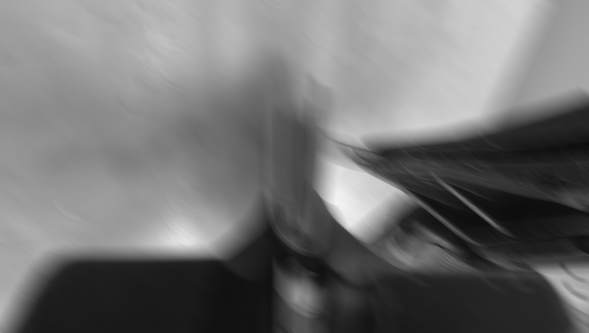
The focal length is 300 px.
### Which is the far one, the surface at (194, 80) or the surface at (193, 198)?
the surface at (193, 198)

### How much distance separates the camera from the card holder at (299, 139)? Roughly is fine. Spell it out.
twelve centimetres

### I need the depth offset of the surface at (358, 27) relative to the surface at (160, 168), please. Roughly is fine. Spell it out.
five centimetres

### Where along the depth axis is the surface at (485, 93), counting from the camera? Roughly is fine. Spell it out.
forty-seven centimetres

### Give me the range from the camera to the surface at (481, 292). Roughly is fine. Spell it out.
three centimetres

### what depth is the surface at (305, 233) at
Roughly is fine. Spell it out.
ten centimetres

